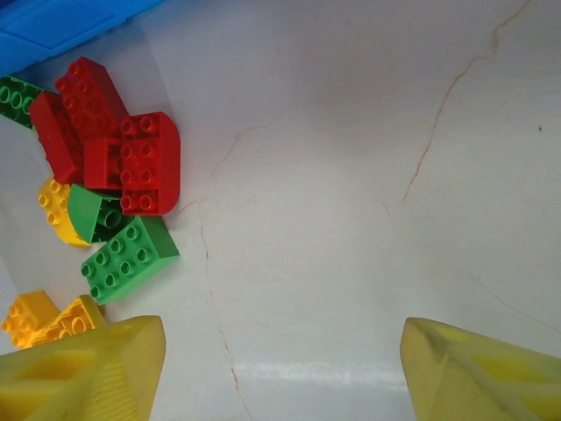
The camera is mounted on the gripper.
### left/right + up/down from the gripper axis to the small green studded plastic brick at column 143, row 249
left: 8.5 centimetres; down: 4.2 centimetres

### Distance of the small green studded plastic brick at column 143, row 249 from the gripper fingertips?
14.2 centimetres

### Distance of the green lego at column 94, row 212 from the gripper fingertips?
17.0 centimetres

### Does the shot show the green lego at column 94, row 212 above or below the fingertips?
above

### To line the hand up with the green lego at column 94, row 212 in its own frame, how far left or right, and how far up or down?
left: 11.7 centimetres; down: 2.5 centimetres

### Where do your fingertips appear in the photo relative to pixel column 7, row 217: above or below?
below

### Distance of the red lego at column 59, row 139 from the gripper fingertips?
21.4 centimetres

